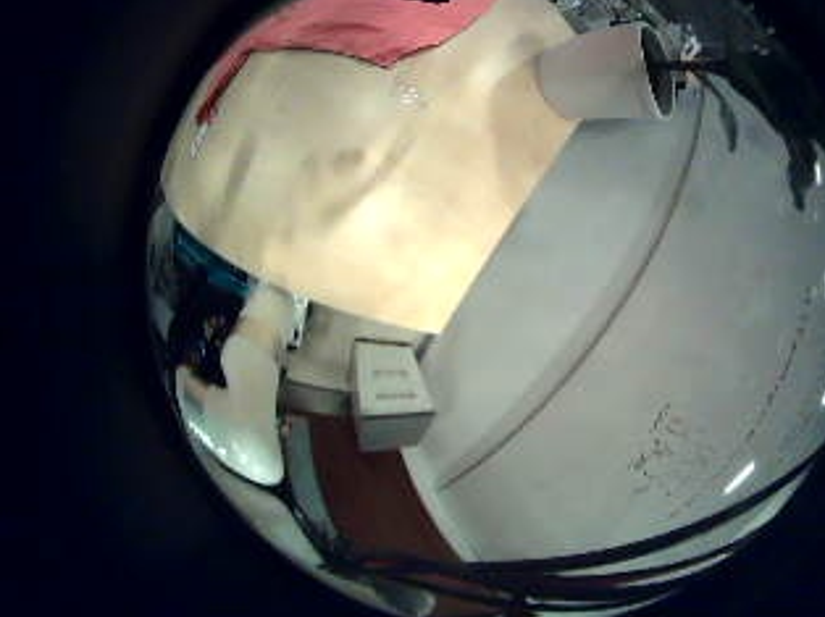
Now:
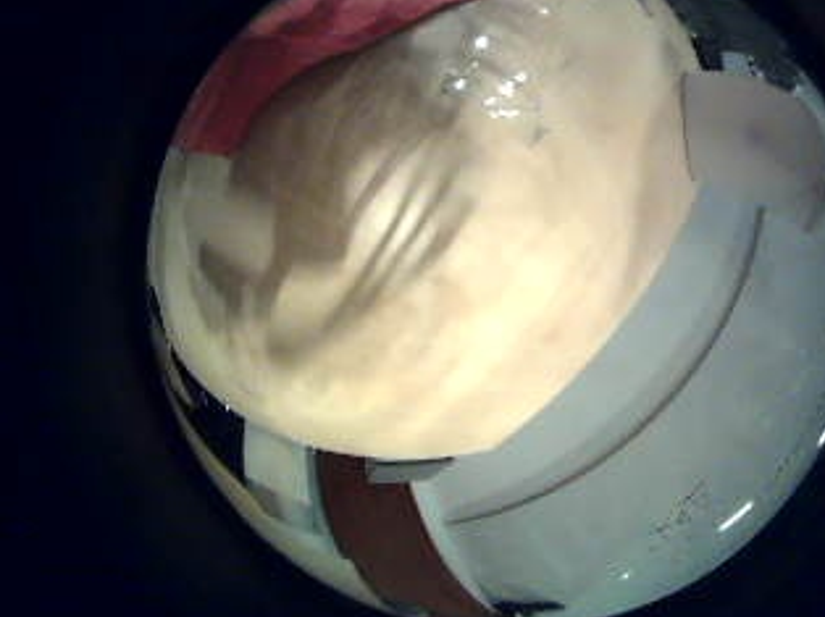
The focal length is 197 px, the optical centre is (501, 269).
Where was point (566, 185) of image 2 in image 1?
[442, 120]
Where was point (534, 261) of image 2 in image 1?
[431, 151]
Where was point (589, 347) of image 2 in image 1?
[493, 226]
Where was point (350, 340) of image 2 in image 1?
[354, 181]
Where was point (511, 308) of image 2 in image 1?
[423, 173]
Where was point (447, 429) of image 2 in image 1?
[398, 275]
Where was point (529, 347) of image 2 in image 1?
[440, 204]
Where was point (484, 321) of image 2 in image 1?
[411, 178]
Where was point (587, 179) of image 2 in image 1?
[453, 117]
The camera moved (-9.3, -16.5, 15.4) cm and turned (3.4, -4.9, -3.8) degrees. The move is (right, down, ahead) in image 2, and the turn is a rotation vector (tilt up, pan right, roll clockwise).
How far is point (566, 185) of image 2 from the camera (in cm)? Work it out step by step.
Match in image 1: (442, 120)
Lens distortion: too large to triangulate
Estimated depth: about 11.2 cm
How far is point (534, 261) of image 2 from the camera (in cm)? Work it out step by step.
Match in image 1: (431, 151)
Lens distortion: too large to triangulate
Estimated depth: about 12.7 cm
